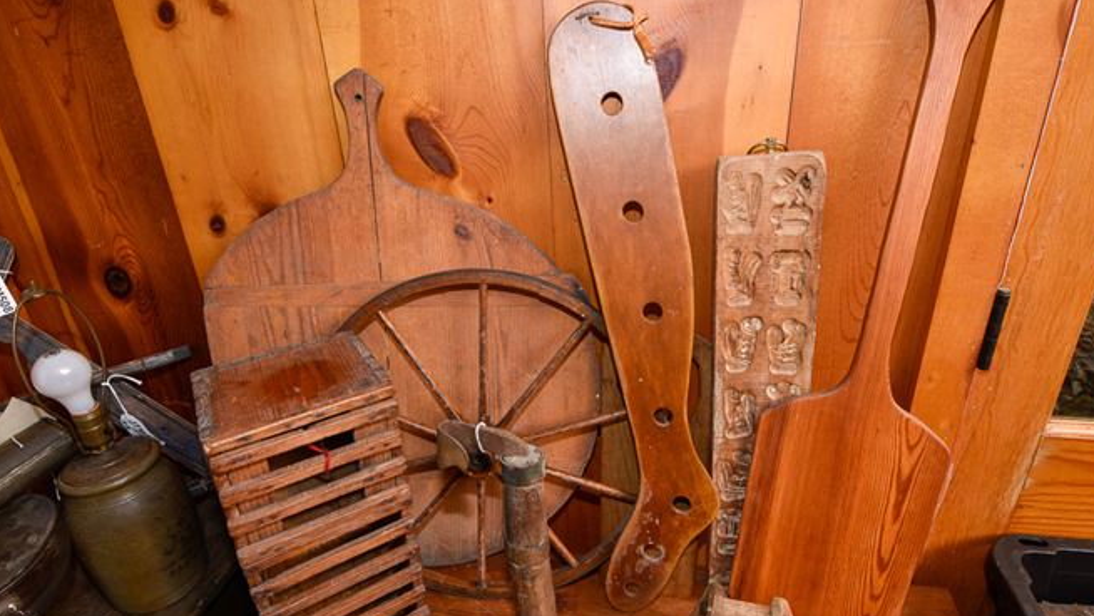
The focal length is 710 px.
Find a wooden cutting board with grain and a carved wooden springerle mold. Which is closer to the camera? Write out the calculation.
Wooden cutting board with grain: pixel (439, 327), depth ≈ 91.0 cm
Carved wooden springerle mold: pixel (760, 312), depth ≈ 78.9 cm
Compare the depths: 78.9 < 91.0
Answer: carved wooden springerle mold
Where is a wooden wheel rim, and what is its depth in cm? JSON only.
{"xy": [509, 417], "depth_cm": 89.3}
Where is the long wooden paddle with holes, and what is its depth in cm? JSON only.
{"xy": [634, 278], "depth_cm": 80.1}
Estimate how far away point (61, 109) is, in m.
0.92
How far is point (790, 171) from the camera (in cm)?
74.2
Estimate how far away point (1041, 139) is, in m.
0.76
